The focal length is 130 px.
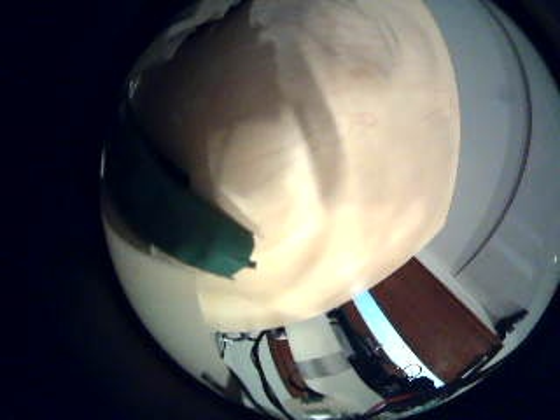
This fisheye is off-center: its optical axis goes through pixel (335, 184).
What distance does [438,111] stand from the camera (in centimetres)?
9.2

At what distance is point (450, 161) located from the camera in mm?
133

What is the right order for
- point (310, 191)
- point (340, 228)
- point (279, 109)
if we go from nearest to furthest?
1. point (279, 109)
2. point (310, 191)
3. point (340, 228)

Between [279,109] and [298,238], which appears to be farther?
[298,238]

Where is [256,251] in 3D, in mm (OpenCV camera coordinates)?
(-54, 44, 73)

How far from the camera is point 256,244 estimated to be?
0.236 feet

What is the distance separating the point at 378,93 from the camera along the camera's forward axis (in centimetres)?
6.7

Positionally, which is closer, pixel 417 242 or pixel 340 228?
pixel 340 228

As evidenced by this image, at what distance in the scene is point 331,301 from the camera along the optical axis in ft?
0.484

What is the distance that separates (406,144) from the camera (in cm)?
8.9

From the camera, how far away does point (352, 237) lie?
103mm

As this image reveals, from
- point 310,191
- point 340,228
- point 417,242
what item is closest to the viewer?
point 310,191

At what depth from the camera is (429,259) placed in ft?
2.905

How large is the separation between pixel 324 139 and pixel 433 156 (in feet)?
0.362

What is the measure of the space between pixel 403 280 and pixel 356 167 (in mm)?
1632

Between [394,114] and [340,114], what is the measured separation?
3.9 centimetres

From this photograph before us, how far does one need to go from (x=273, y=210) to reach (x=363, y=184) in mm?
58

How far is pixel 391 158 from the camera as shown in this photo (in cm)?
8.8

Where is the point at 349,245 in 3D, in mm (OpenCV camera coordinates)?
(11, 52, 106)

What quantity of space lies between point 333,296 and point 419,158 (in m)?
0.191

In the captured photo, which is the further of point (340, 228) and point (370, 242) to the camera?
point (370, 242)

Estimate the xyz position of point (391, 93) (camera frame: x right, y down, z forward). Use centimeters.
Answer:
(3.5, -5.8, 7.0)

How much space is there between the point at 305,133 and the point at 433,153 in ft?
0.389
